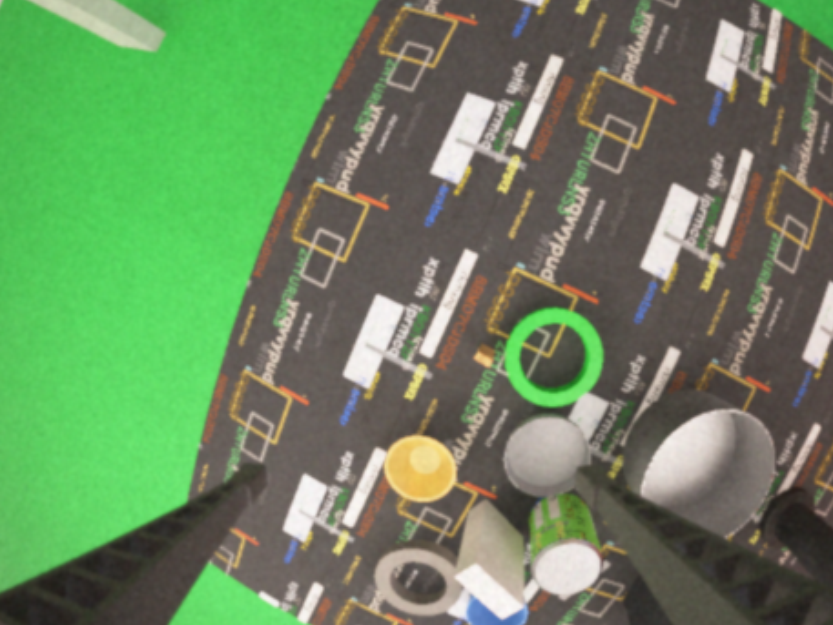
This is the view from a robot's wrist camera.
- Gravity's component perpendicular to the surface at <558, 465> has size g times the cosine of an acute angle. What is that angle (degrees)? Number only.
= 0
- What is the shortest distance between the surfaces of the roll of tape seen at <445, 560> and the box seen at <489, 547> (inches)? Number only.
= 2
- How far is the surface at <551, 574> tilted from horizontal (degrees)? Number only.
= 0
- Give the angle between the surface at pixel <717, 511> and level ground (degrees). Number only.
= 89
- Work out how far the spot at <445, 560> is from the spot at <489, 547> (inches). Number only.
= 4
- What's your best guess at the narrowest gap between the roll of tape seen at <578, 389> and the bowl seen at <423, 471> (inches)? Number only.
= 4
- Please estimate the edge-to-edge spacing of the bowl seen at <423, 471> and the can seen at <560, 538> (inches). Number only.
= 4
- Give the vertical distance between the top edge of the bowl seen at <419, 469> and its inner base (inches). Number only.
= 1
